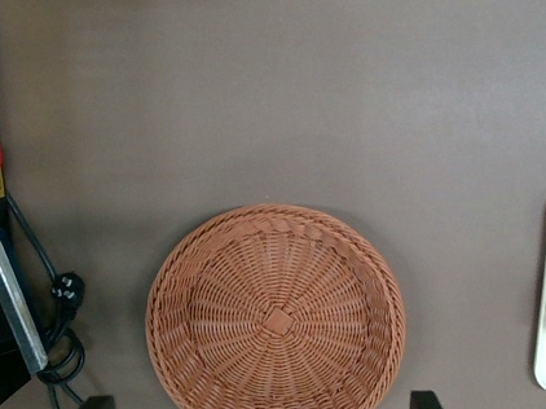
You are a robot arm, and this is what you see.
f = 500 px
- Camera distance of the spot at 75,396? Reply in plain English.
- Looks like 25.7 in.
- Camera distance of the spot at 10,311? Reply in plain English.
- Looks like 21.2 in.
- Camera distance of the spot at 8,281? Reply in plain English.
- Looks like 21.1 in.
